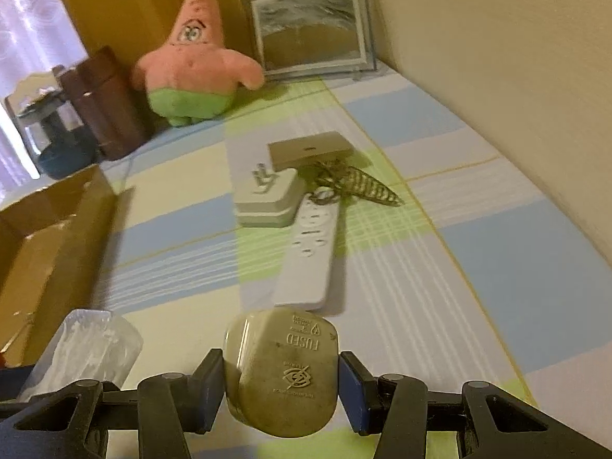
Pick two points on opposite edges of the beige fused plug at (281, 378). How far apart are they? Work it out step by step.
Actual size ~ 4.4 cm
Opposite edges: (281, 307), (281, 437)
Apparent size = 437 - 307 = 130 px
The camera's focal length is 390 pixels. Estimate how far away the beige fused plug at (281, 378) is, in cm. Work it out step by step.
Distance from the camera = focal length * actual size / apparent size = 390 * 4.4 / 130 = 13.2 cm
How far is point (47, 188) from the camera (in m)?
0.497
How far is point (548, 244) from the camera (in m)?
0.261
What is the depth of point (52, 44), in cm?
117.2
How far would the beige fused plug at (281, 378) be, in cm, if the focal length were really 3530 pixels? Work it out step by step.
Distance from the camera = focal length * actual size / apparent size = 3530 * 4.4 / 130 = 119.5 cm
